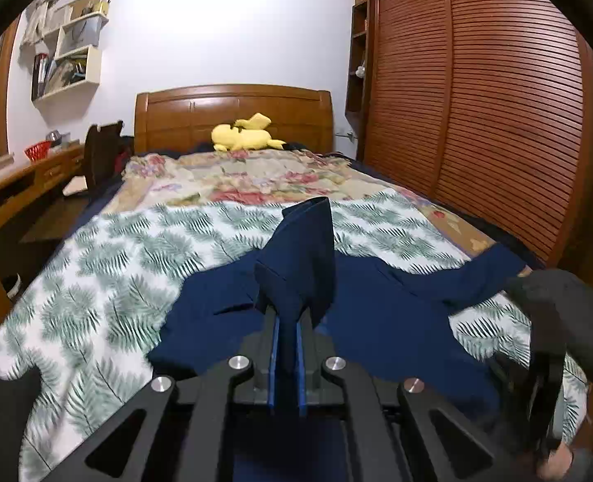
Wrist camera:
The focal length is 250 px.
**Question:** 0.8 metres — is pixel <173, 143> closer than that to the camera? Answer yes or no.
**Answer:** no

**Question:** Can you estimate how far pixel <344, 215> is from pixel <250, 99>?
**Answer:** 1271 millimetres

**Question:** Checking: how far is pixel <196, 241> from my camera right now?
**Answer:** 603 millimetres

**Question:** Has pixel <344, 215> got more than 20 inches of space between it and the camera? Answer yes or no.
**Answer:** yes

